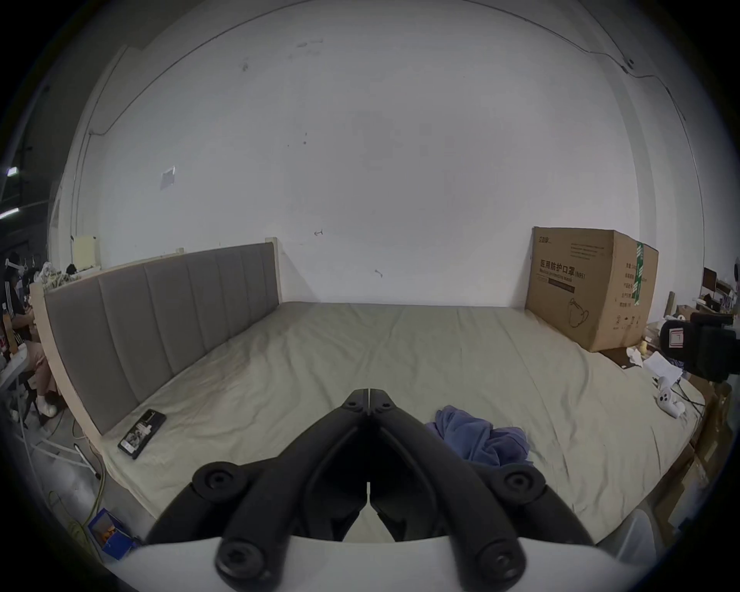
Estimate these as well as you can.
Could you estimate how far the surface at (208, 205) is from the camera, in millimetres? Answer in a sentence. Its depth is about 1136 mm.
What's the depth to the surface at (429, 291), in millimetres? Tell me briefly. About 1184 mm from the camera.
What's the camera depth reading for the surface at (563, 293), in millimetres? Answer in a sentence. It's about 783 mm away.
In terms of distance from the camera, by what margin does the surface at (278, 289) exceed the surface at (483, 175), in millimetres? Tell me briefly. 243 mm behind.
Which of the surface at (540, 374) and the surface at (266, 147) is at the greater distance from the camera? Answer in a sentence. The surface at (266, 147), it's more distant.
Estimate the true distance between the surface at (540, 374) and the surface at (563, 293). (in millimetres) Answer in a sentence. The distance is about 562 mm.
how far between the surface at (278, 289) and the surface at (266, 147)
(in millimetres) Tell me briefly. Around 885 mm.
